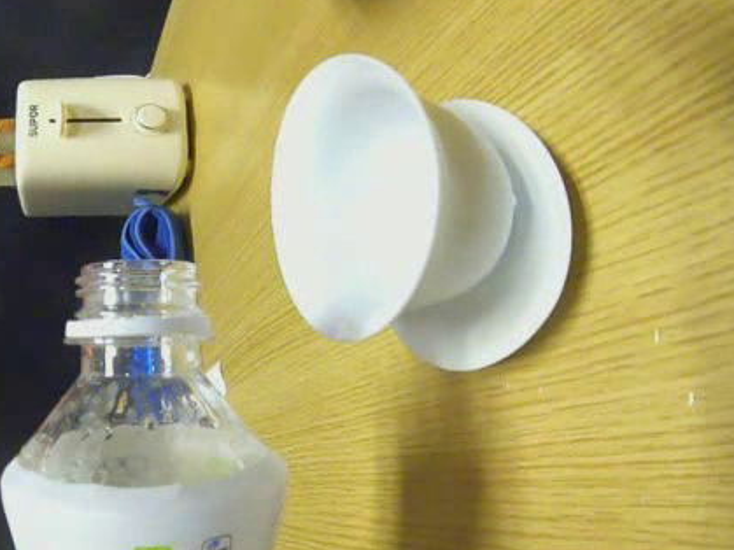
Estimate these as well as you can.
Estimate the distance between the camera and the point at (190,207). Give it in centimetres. 48.7 cm from the camera.
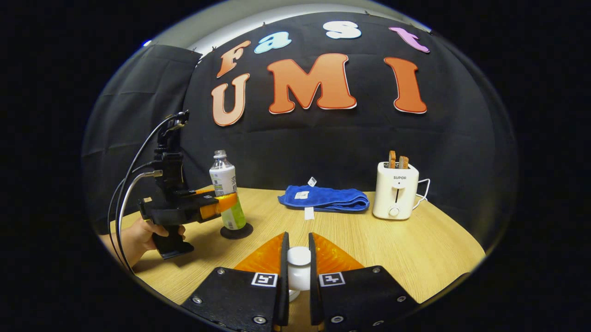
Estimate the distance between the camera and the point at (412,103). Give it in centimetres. 37.2 cm from the camera.
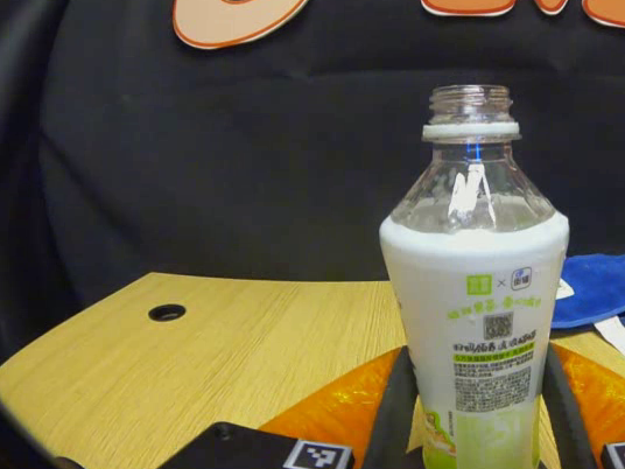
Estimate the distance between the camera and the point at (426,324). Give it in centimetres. 10.0 cm from the camera.
